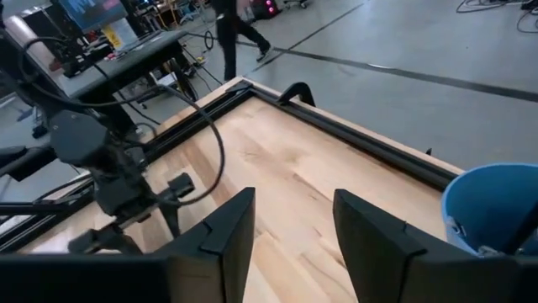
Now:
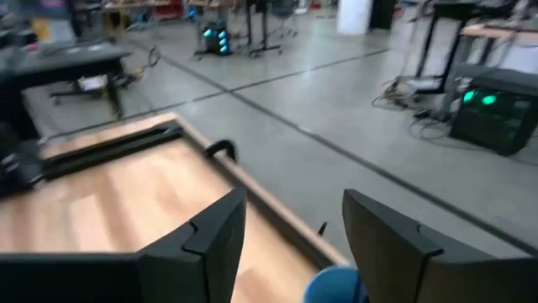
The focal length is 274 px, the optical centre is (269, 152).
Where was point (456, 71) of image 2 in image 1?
out of view
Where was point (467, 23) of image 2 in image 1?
out of view
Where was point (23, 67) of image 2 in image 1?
[111, 71]
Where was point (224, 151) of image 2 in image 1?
[297, 97]
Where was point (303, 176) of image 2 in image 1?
[387, 115]
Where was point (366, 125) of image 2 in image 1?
[454, 40]
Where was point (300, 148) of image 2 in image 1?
[377, 87]
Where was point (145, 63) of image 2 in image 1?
[203, 49]
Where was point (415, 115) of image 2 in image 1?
[523, 7]
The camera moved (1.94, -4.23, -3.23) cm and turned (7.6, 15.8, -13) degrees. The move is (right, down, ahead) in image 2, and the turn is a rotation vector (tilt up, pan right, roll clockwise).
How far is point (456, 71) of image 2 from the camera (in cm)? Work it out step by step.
Match in image 1: out of view, so can't triangulate
Depth ≈ 244.4 cm
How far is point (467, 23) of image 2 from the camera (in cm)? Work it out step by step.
Match in image 1: out of view, so can't triangulate
Depth ≈ 263.9 cm
